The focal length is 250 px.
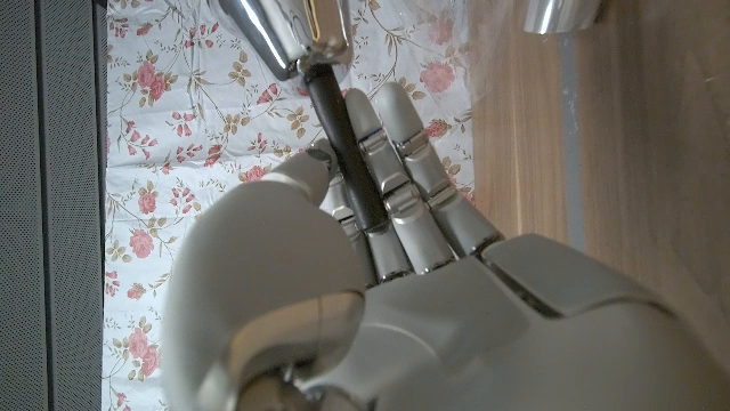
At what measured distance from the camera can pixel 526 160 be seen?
29.1 centimetres

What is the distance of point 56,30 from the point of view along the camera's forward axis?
1.062 metres

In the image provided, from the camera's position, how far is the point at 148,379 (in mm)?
556

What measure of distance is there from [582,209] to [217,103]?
67.3cm

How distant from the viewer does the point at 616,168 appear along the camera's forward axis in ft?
0.572

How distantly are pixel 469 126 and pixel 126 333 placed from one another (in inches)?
33.16

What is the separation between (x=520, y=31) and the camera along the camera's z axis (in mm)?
291

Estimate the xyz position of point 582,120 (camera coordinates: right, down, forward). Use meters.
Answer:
(0.178, -0.067, 0.203)

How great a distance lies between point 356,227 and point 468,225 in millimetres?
48

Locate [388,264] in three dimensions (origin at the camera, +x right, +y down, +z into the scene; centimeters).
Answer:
(1.3, 2.1, 10.9)

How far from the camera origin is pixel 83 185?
1.110 meters

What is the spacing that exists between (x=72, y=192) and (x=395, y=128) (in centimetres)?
155.9

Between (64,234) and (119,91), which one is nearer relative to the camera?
(119,91)

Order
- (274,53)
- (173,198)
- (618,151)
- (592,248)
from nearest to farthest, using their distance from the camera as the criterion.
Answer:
(274,53), (618,151), (592,248), (173,198)

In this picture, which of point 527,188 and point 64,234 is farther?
point 64,234

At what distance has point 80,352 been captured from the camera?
3.474ft

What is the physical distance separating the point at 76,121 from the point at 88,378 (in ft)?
3.317

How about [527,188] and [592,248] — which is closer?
[592,248]

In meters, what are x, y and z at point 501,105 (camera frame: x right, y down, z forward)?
(0.196, -0.135, 0.351)

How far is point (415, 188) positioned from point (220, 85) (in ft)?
2.086

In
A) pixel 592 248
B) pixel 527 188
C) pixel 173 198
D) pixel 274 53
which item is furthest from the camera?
pixel 173 198

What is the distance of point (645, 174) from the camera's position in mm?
155

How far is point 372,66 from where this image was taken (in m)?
0.536
